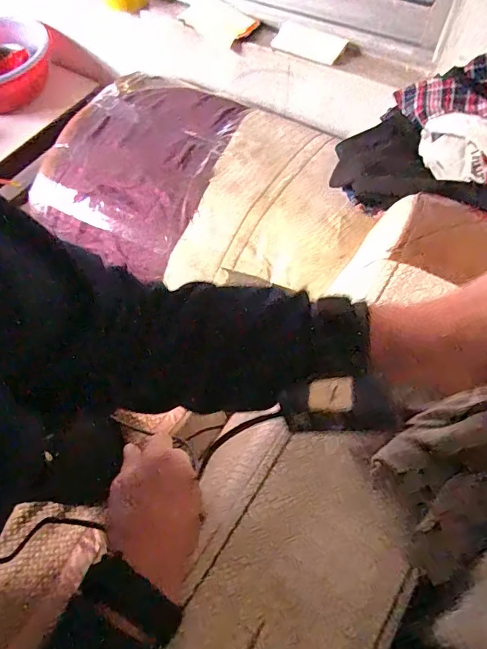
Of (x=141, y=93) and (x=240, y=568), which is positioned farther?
(x=141, y=93)

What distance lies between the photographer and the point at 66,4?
107.3 cm

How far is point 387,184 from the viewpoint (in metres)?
0.717

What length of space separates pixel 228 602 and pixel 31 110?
4.247 feet

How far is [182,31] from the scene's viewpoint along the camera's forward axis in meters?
1.002

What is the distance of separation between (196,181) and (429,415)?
2.017ft

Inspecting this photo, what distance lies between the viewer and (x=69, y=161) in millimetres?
895

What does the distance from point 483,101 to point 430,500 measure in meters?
0.583

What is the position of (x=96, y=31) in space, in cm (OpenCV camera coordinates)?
(-38.7, -76.4, 107.7)

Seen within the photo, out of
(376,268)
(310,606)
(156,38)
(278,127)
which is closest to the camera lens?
(310,606)

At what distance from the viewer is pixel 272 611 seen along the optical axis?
0.354 metres

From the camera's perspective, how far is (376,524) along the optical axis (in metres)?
0.376

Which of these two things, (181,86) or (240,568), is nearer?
(240,568)

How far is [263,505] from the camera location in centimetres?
39.1

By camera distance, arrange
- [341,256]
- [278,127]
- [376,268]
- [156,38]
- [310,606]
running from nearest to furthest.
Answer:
[310,606]
[376,268]
[341,256]
[278,127]
[156,38]

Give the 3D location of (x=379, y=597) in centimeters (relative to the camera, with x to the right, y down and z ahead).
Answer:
(9.4, 19.5, 35.6)

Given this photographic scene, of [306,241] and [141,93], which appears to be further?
[141,93]

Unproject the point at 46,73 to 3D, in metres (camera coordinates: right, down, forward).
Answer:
(-0.525, -0.666, 1.090)

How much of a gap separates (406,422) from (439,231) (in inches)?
9.71

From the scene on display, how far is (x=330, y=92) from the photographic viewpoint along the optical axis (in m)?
0.914

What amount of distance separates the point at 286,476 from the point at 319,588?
3.23 inches

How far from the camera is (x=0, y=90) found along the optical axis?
42.07 inches

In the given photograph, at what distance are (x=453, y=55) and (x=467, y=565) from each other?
72.1cm
